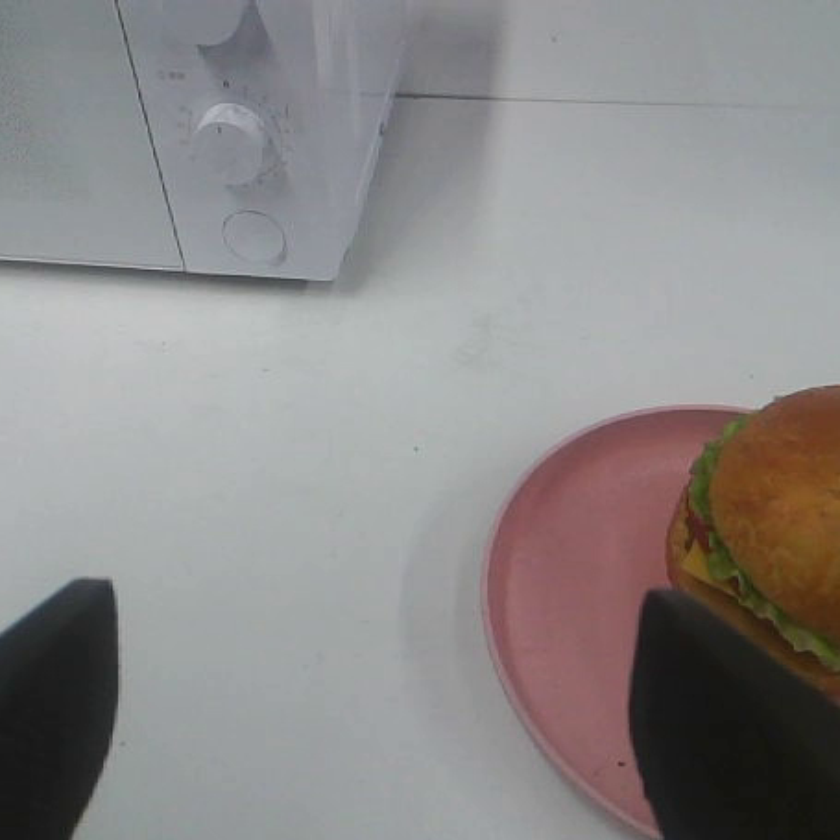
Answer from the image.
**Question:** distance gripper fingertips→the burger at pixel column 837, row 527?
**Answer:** The burger at pixel column 837, row 527 sits 23.5 cm from the gripper's fingertips.

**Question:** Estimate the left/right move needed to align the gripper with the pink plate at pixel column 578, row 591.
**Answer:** Relative to the jaws, the side-to-side position of the pink plate at pixel column 578, row 591 is 8.8 cm right.

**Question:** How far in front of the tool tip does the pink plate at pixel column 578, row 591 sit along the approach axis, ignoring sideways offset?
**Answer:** In the gripper's forward direction, the gap from the tips to the pink plate at pixel column 578, row 591 measures 23.8 cm.

